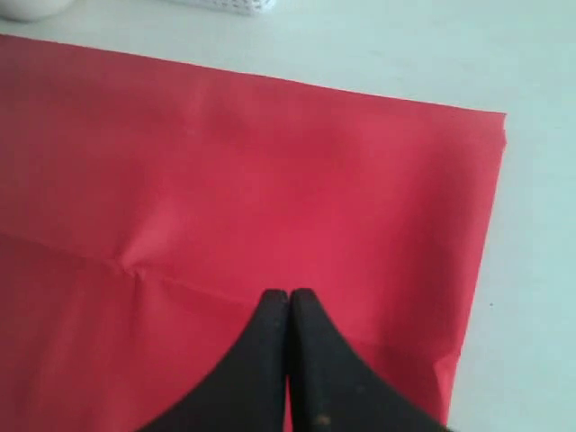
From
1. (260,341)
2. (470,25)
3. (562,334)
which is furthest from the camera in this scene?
(470,25)

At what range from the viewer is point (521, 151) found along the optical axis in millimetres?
281

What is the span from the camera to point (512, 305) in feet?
0.848

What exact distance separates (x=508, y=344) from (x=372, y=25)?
22.8cm

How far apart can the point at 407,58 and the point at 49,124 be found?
262mm

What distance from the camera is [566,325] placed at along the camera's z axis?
252mm

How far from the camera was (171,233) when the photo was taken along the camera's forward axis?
11.48 inches

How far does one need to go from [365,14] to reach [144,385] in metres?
0.291

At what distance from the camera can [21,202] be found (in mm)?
315

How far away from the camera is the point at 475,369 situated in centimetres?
25.2

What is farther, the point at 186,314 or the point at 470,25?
the point at 470,25

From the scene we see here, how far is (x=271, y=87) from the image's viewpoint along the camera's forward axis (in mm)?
301

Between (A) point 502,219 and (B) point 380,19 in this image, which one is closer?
(A) point 502,219

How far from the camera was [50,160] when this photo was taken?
32.0cm

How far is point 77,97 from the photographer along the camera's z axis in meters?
0.329

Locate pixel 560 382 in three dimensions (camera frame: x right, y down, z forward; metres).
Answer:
(0.150, 0.101, 0.245)

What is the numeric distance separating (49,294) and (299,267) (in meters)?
0.166

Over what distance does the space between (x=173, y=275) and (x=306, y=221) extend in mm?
92

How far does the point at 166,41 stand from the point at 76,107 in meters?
0.083

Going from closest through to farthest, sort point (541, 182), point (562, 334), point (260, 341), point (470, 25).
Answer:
1. point (260, 341)
2. point (562, 334)
3. point (541, 182)
4. point (470, 25)

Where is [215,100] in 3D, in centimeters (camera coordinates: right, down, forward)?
(-4.9, -6.8, 30.7)

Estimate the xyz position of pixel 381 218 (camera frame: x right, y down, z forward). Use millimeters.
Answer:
(57, 12, 269)

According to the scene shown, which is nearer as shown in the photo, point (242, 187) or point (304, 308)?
point (304, 308)
